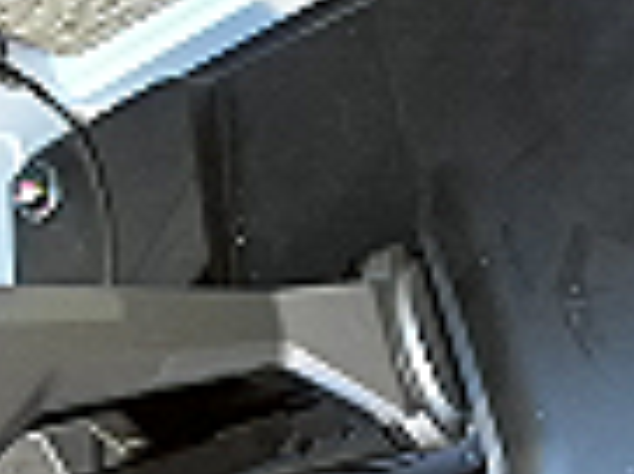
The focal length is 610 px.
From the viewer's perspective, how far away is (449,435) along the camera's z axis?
13.80 inches

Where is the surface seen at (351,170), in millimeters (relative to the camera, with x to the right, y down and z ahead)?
(30, -54, 505)

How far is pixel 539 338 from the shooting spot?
375 millimetres

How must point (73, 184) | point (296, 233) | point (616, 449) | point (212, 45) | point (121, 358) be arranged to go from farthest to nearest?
point (212, 45), point (73, 184), point (296, 233), point (616, 449), point (121, 358)

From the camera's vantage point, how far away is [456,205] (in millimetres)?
422

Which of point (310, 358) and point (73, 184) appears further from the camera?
point (73, 184)

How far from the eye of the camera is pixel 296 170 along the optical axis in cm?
53.5

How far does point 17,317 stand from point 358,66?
42.1 centimetres

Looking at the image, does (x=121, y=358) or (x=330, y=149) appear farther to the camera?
(x=330, y=149)

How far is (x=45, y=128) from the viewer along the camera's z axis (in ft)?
2.699

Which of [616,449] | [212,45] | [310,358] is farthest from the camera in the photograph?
[212,45]

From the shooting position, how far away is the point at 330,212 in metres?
0.504

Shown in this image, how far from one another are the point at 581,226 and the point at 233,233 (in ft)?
0.968

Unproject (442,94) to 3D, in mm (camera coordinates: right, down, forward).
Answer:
(94, -106, 447)

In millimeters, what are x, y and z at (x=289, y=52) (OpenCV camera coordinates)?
(-24, -173, 585)

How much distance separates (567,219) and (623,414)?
0.417ft

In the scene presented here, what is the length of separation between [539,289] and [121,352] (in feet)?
0.912

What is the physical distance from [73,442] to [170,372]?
0.391m

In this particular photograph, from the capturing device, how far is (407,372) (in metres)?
0.326

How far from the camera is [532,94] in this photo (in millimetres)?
412

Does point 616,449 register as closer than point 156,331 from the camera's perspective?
No

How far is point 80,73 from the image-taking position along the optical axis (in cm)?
89.1

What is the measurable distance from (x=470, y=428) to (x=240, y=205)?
11.33 inches
